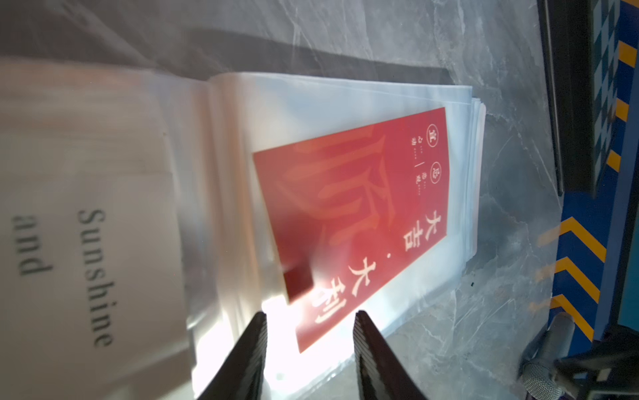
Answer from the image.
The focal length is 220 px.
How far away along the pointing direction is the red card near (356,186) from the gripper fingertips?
4.4 centimetres

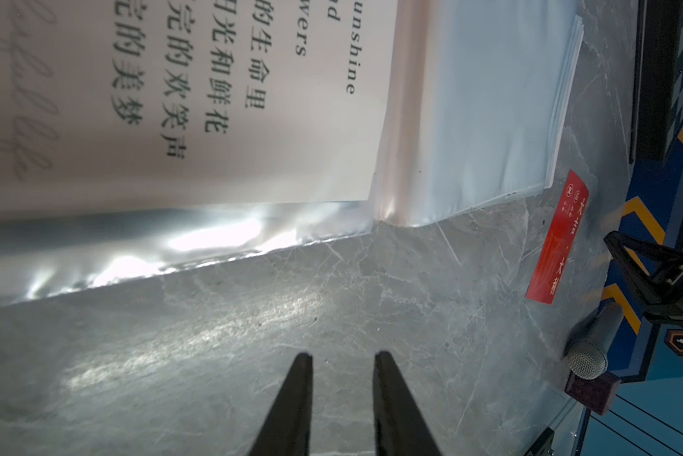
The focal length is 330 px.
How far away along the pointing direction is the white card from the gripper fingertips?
2.4 centimetres

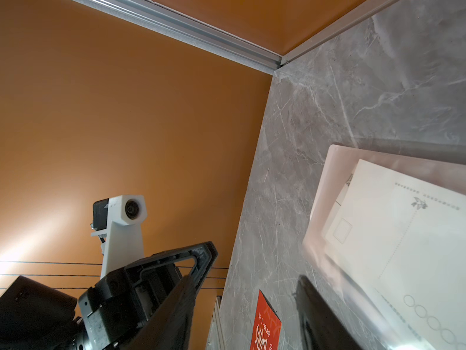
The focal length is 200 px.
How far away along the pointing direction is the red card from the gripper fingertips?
13.9 centimetres

